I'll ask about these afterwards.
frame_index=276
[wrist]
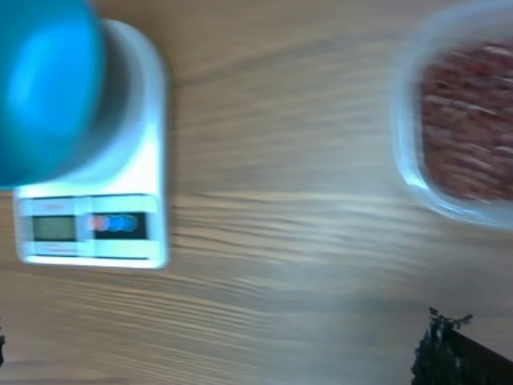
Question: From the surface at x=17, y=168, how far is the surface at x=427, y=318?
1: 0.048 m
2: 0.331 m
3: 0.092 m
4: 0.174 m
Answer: 2

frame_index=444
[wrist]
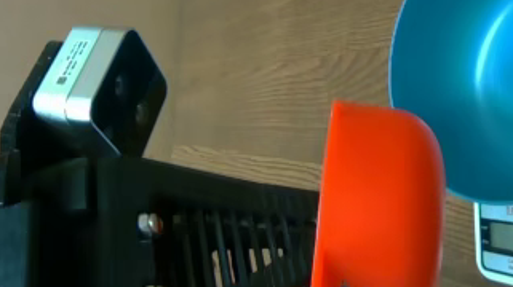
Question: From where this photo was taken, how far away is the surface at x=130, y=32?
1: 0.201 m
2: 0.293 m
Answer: 1

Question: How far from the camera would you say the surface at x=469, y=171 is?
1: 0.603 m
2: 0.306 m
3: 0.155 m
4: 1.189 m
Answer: 2

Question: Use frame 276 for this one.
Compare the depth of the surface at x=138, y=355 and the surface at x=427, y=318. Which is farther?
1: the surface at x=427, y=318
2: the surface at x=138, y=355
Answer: 2

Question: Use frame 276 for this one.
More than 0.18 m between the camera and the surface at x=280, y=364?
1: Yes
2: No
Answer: 1

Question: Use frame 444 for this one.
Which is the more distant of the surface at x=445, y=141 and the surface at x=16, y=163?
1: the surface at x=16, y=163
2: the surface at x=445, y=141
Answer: 2

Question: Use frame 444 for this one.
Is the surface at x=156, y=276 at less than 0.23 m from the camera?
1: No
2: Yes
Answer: 2

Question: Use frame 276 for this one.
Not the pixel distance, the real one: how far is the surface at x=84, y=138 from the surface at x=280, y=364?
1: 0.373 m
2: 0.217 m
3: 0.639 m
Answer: 2

